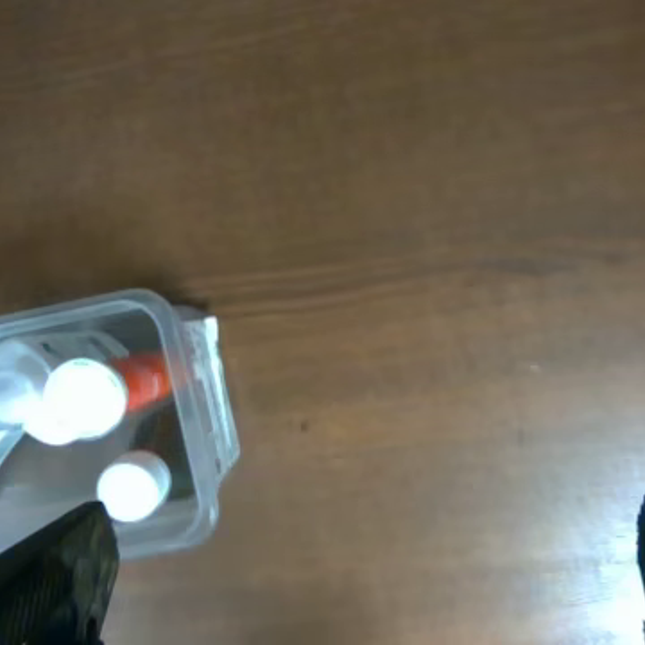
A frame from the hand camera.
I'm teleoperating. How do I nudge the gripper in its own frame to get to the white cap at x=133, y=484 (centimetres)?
10.7 centimetres left; 11.6 centimetres down; 14.8 centimetres forward
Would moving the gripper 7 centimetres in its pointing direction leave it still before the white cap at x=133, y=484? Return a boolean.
true
